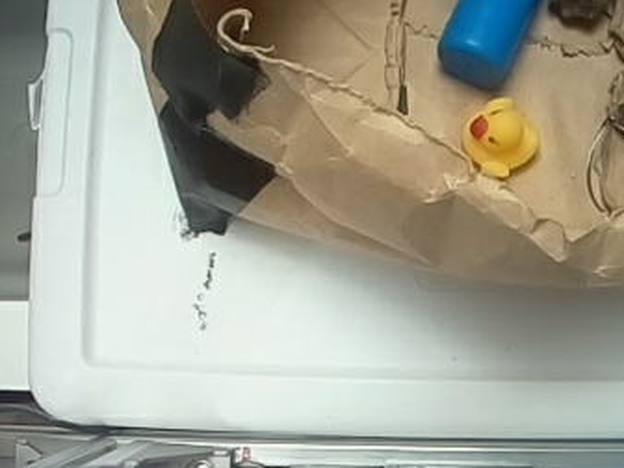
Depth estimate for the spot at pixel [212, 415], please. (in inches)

~11.0 in

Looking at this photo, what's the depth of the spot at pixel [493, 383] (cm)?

~26.6 cm

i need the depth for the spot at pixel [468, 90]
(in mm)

~290 mm

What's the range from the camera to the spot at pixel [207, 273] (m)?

~0.290 m

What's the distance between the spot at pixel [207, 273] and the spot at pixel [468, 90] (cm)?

~15.0 cm

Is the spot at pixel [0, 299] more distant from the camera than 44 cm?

nope

